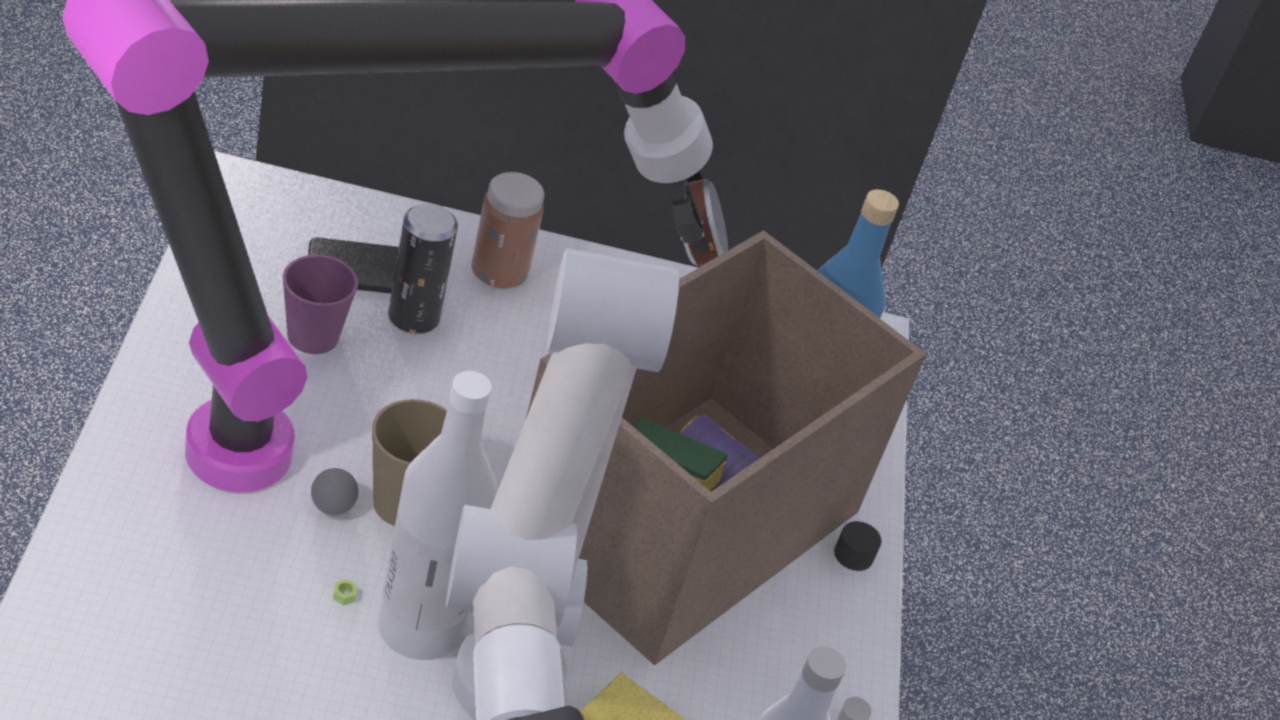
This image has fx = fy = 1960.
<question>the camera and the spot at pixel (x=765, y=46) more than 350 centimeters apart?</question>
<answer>no</answer>
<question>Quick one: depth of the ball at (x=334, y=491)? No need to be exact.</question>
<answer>175 centimeters</answer>
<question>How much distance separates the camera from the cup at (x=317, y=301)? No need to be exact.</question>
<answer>194 centimeters</answer>
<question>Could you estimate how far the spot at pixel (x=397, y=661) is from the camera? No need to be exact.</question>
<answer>168 centimeters</answer>
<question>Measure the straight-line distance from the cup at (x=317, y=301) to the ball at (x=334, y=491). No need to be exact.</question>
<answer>26 centimeters</answer>
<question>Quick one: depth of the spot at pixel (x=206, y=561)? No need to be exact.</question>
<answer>172 centimeters</answer>
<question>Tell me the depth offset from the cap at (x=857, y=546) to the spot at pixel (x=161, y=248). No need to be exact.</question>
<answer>117 centimeters</answer>
